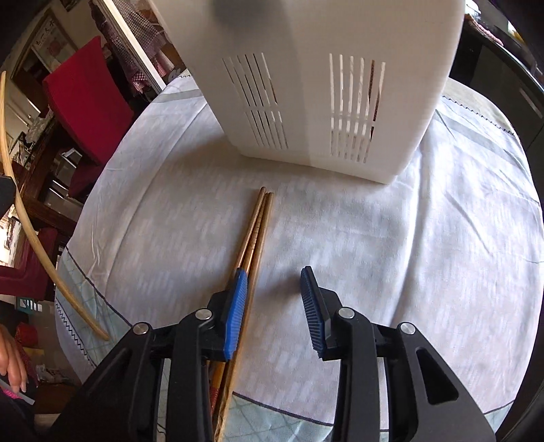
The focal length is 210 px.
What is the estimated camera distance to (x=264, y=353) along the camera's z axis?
11.6 cm

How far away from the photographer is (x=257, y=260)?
136 mm

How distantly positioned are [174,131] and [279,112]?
0.170 m

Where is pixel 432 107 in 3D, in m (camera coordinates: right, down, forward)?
(0.075, -0.054, 0.063)

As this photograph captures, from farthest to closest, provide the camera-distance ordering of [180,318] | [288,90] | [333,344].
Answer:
1. [180,318]
2. [288,90]
3. [333,344]

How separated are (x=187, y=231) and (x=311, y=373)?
0.138 metres

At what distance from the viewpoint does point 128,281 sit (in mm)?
157

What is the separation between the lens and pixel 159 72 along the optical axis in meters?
0.812

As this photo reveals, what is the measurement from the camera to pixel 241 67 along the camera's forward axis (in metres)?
0.083

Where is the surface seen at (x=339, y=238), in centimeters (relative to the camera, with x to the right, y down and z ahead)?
(4.5, 0.9, 13.2)

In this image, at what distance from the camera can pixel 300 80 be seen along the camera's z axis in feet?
0.267

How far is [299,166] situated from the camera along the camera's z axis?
157 mm

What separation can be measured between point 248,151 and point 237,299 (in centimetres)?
11.8

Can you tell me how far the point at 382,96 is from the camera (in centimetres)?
7.2

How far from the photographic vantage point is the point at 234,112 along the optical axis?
4.77 inches

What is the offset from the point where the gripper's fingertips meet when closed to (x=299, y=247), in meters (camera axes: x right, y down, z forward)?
(0.018, -0.022, 0.007)

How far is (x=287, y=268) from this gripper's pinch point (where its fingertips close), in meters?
0.013

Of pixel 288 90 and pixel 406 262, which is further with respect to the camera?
pixel 406 262

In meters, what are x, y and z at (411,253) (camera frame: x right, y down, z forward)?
(0.094, 0.019, 0.117)

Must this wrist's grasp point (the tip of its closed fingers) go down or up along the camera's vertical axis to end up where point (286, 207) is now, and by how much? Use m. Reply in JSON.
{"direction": "up", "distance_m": 0.048}

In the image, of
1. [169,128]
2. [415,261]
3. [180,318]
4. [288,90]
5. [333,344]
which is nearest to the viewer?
[333,344]

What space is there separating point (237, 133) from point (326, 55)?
0.307ft

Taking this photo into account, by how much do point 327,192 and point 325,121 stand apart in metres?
0.054

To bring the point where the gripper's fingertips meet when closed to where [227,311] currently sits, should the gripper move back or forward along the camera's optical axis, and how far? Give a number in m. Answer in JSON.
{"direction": "back", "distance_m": 0.046}

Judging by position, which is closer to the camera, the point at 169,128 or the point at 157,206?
the point at 157,206

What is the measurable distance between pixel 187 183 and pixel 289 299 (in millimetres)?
132

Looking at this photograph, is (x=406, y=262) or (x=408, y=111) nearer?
(x=408, y=111)
